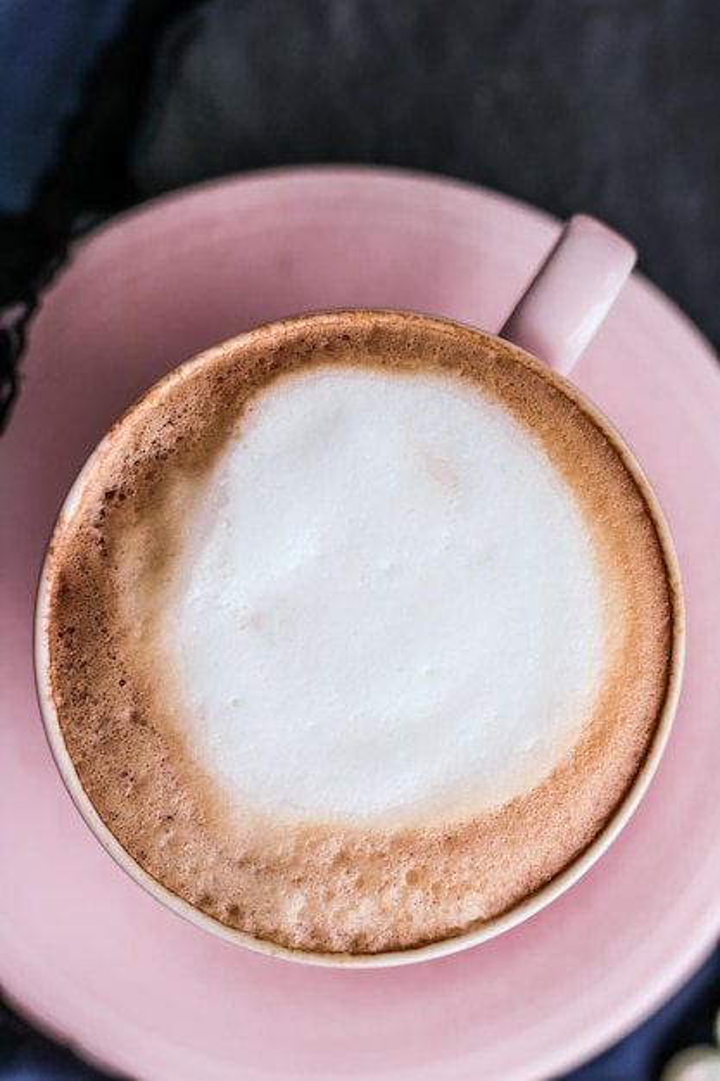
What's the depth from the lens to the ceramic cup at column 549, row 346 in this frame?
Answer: It's roughly 259 millimeters from the lens.
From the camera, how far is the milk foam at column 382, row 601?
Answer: It's roughly 255 millimeters from the lens.
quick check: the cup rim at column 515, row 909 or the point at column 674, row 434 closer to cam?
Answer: The cup rim at column 515, row 909 is closer to the camera.
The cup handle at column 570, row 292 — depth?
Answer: 257 millimeters, roughly.
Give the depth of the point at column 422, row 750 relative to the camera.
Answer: 254 millimeters from the camera.
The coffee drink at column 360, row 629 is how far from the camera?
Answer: 255 millimeters, roughly.
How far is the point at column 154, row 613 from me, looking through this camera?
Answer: 254 millimeters from the camera.
